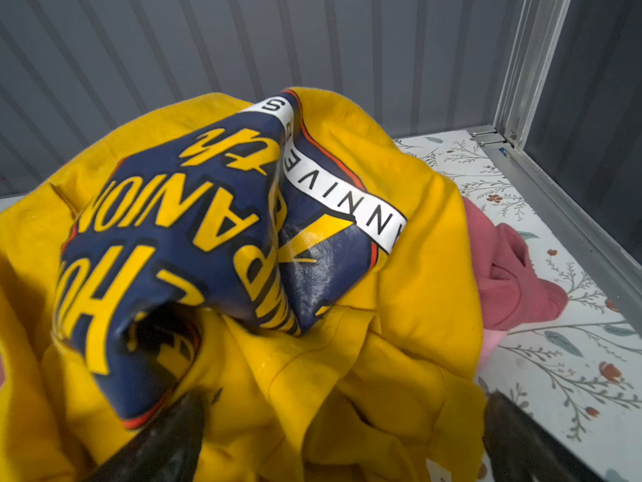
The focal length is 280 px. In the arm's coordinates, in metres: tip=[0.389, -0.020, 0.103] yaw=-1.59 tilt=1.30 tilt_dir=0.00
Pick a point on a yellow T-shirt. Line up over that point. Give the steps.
Yellow T-shirt: at (268, 217)
Spot straight below the gripper: (354, 457)
Error right in the image ≈ -0.022 m
Error up in the image ≈ 0.044 m
Image right, in the arm's axes = (cos(yaw), sin(yaw)) = (cos(-1.59), sin(-1.59)) = (-0.019, -1.000)
Image up, in the arm's axes = (-sin(yaw), cos(yaw)) = (1.000, -0.019)
Move = error right * image right + error up * image up = -0.022 * (-0.019, -1.000) + 0.044 * (1.000, -0.019) = (0.044, 0.021) m
Target = tip + move = (0.389, -0.020) + (0.044, 0.021) = (0.433, 0.001) m
Distance to move = sqrt(0.044^2 + 0.021^2) = 0.049 m
Lined up to begin with (within 0.02 m)? 0.049 >= 0.02, so no
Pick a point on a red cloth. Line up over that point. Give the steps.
Red cloth: at (520, 298)
Spot straight below the gripper: (354, 457)
Error right in the image ≈ 0.098 m
Error up in the image ≈ 0.062 m
Image right, in the arm's axes = (cos(yaw), sin(yaw)) = (cos(-1.59), sin(-1.59)) = (-0.019, -1.000)
Image up, in the arm's axes = (-sin(yaw), cos(yaw)) = (1.000, -0.019)
Move = error right * image right + error up * image up = 0.098 * (-0.019, -1.000) + 0.062 * (1.000, -0.019) = (0.060, -0.099) m
Target = tip + move = (0.389, -0.020) + (0.060, -0.099) = (0.449, -0.119) m
Distance to move = sqrt(0.060^2 + (-0.099)^2) = 0.116 m
Lined up to begin with (within 0.02 m)? 0.116 >= 0.02, so no
